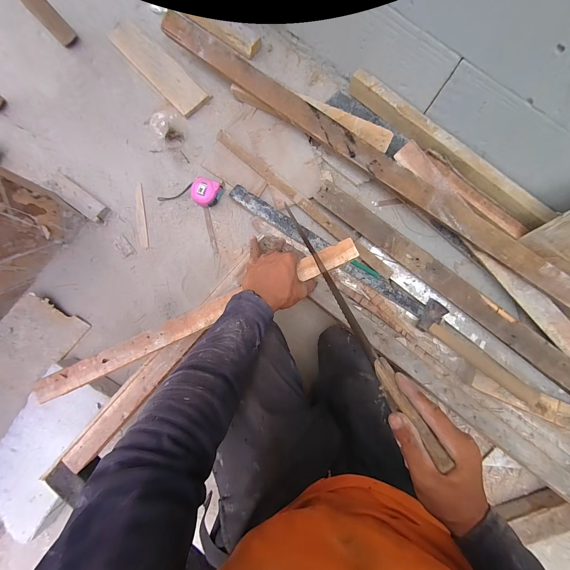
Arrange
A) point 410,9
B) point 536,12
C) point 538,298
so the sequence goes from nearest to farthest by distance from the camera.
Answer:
point 536,12, point 410,9, point 538,298

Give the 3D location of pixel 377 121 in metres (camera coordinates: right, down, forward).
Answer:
(0.270, -0.480, 0.780)

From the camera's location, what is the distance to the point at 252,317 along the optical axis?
36.1 centimetres

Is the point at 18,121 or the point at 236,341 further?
the point at 18,121

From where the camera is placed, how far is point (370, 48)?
0.68 metres

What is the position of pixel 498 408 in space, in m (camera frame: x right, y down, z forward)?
(0.568, 0.328, 0.706)

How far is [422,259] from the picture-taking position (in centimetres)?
67.6

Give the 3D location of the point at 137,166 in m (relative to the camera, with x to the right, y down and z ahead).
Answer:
(-0.436, -0.351, 0.786)

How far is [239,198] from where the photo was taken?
29.09 inches

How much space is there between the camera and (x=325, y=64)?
79.4 centimetres

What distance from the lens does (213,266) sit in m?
0.76

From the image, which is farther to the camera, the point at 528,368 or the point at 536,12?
the point at 528,368

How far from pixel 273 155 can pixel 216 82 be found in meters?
0.32

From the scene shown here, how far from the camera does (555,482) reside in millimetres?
464

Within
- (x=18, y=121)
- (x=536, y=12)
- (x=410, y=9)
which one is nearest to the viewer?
(x=536, y=12)

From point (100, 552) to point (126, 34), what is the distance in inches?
46.93

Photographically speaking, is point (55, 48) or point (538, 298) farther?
point (55, 48)

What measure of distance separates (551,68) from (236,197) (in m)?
0.70

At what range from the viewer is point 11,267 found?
2.178 feet

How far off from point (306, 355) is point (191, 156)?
67.4 centimetres

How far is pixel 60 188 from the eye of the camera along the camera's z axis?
0.73 metres

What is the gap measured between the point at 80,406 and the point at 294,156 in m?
0.87

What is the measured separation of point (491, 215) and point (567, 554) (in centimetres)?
87.3
